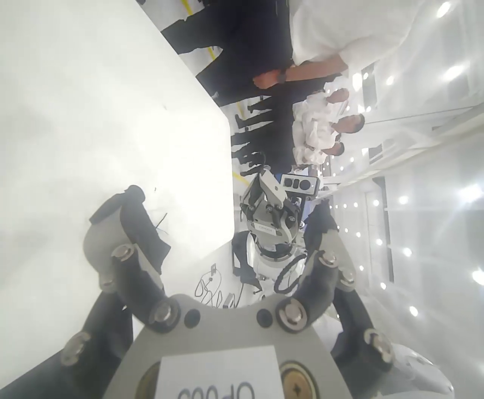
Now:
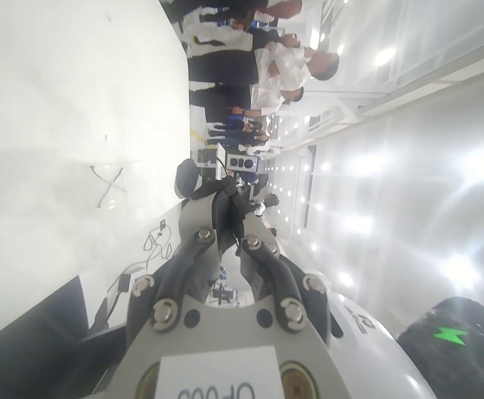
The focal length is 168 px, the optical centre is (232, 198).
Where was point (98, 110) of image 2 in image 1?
[152, 169]
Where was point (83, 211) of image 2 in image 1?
hidden
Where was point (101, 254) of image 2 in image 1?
hidden
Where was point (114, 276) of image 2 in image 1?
hidden
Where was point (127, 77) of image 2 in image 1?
[178, 143]
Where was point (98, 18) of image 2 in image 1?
[159, 109]
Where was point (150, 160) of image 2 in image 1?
[194, 205]
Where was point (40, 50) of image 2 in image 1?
[117, 136]
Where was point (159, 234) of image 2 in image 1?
[210, 279]
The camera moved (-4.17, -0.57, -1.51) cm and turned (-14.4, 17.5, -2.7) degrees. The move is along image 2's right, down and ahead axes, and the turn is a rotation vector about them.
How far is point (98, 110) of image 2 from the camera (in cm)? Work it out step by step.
In image 1: (152, 169)
Lens distortion: small
Corrected for the turn = (152, 169) rotated by (14.4, -17.5, 2.7) degrees = (65, 102)
Shift in x = 65 - 98 = -33 px
Pixels from centre = 65 - 232 = -167 px
Depth = (focal length * move right - pixels from centre * move ahead) / shift = (168 * (-4.17) - (-167) * (-1.51)) / (-33) = (-700.56 - 252.17) / (-33) = -952.73 / (-33) = 28.9 cm
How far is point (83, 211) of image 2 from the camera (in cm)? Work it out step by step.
In image 1: hidden, so can't triangulate
Depth by eye ≈ 26.8 cm
